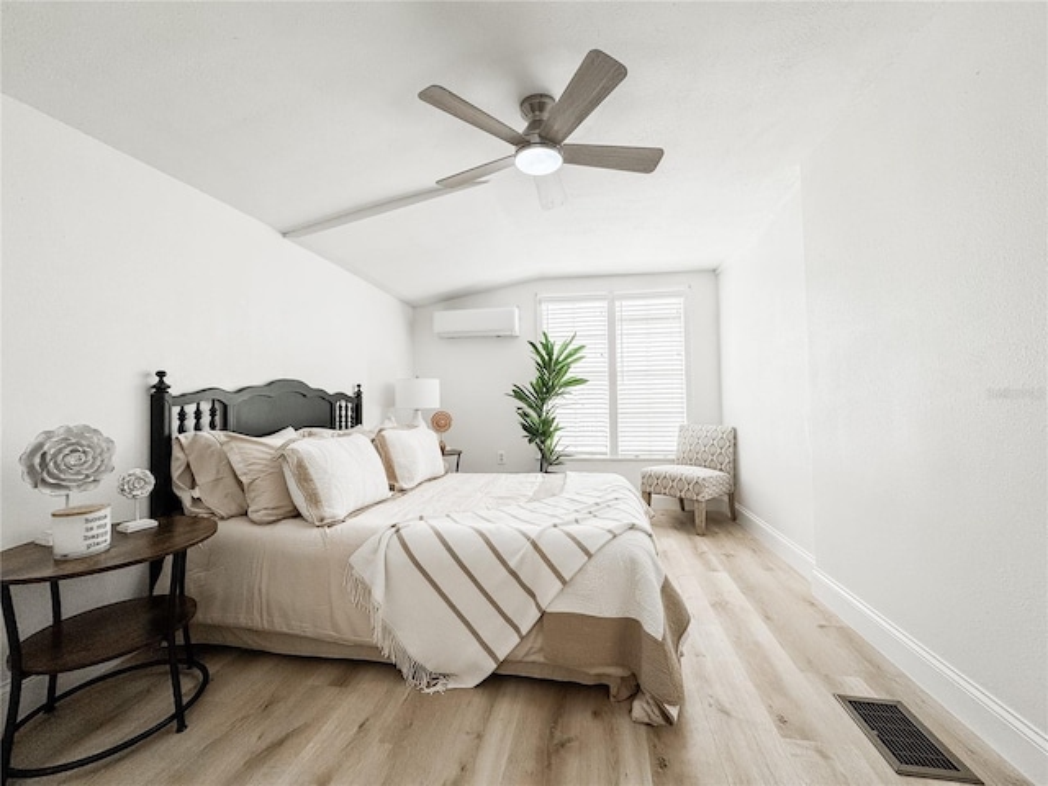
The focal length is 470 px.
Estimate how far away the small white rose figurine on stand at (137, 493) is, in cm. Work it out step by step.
Edges: (133, 468), (137, 532)
Physical span ≈ 25.9 cm
Span in pixels = √((137 − 133)² + (532 − 468)²) = 64 px
Distance = focal length × physical span / span in pixels = 470 × 25.9 / 64 = 190.2 cm
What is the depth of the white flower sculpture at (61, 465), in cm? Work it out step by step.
Edges: (18, 460), (114, 460)
Physical span ≈ 33.3 cm
Span in pixels = 114 − 18 = 96 px
Distance = focal length × physical span / span in pixels = 470 × 33.3 / 96 = 163.0 cm
